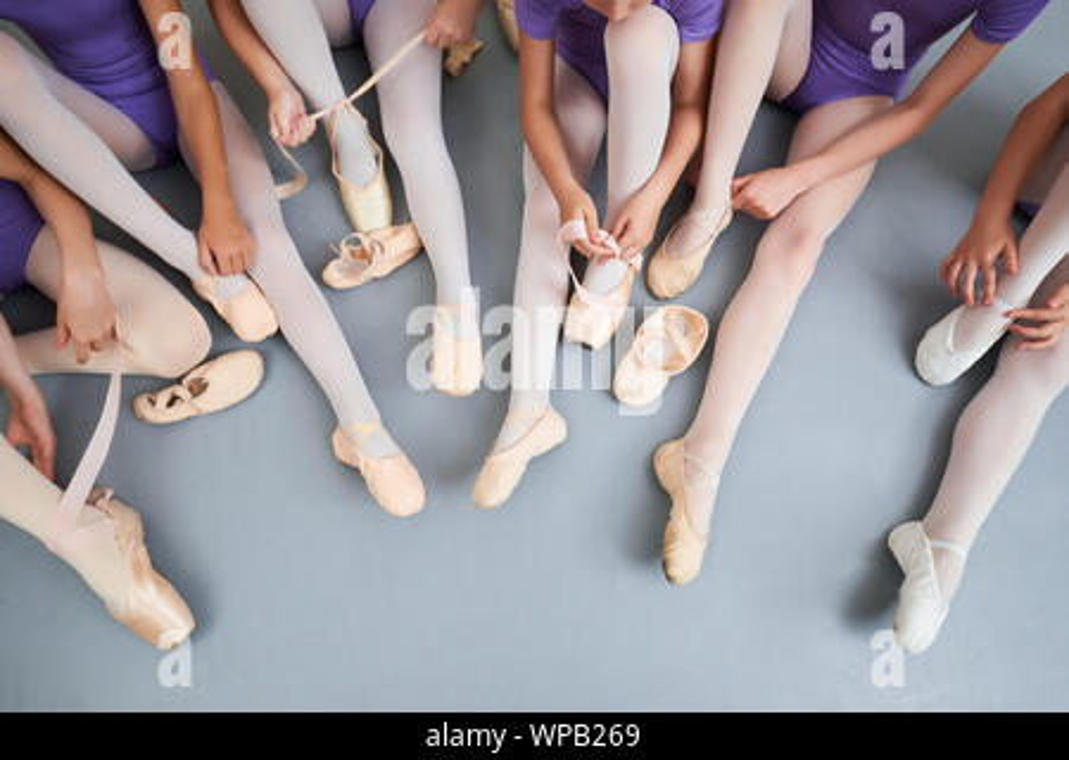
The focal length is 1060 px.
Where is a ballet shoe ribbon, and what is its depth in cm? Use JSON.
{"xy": [89, 473], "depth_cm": 138.7}
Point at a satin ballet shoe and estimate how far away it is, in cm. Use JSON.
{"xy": [146, 580], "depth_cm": 134.0}
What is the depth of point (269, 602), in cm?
138.5
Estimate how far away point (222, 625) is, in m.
1.38
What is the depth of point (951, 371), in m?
1.43
